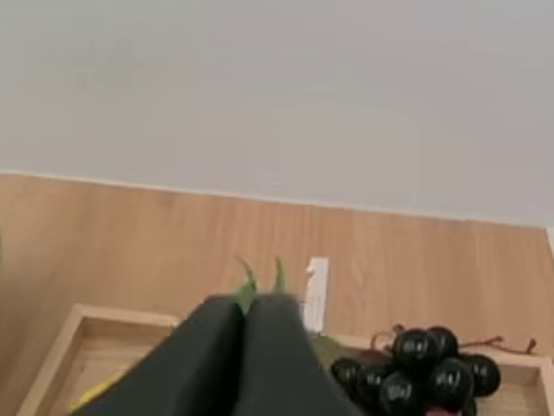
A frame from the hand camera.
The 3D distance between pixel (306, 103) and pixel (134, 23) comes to 12.4 cm.
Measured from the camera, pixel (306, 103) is 53.1 cm away.
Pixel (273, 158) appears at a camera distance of 56.2 cm.
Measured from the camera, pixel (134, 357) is 44.2 cm away.
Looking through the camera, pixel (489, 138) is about 53.1 cm away.
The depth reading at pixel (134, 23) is 50.9 cm.
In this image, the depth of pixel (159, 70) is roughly 52.9 cm.
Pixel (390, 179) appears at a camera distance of 56.1 cm.
